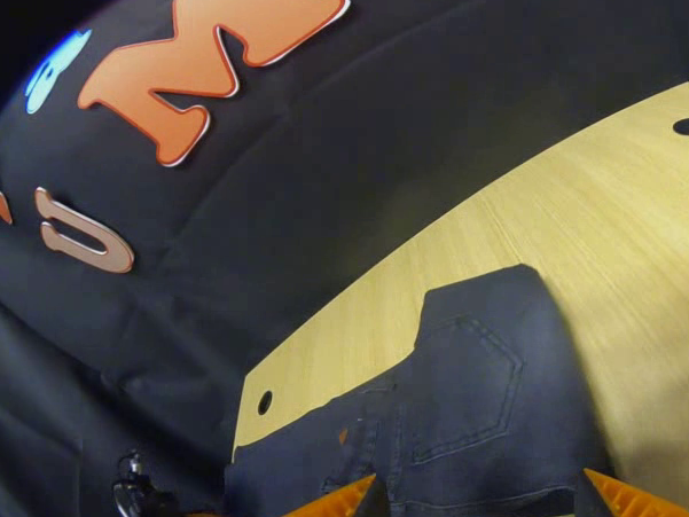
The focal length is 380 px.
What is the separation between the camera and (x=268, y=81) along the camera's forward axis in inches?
17.49

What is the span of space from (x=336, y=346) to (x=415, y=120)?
1.305 ft

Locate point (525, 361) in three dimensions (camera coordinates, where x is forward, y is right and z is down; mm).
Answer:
(224, 125, 81)

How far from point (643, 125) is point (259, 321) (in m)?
0.822

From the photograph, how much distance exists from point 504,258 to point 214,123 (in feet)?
1.505

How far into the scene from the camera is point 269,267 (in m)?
0.684

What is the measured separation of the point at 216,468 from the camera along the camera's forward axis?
38.76 inches

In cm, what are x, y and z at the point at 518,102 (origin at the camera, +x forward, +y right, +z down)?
(42.7, 21.1, -25.6)

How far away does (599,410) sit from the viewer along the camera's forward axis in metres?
0.187

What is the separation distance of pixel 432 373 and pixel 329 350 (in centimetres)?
32.6

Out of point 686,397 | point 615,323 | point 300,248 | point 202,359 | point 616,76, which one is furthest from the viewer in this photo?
point 202,359

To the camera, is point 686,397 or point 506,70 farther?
point 506,70

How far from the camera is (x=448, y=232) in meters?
0.531

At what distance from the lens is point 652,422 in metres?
0.148

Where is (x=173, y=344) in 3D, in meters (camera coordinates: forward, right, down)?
(0.815, -0.433, 0.202)

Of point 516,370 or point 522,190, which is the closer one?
point 516,370

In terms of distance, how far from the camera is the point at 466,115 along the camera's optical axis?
1.483 ft

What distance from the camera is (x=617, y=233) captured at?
28.4 cm

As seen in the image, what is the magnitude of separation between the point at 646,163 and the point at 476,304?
0.950 ft

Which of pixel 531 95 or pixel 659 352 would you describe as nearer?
pixel 659 352

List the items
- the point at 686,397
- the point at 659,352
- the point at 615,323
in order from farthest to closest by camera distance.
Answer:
the point at 615,323 > the point at 659,352 > the point at 686,397

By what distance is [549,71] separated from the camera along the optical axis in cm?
38.7

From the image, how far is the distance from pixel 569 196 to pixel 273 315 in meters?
0.629
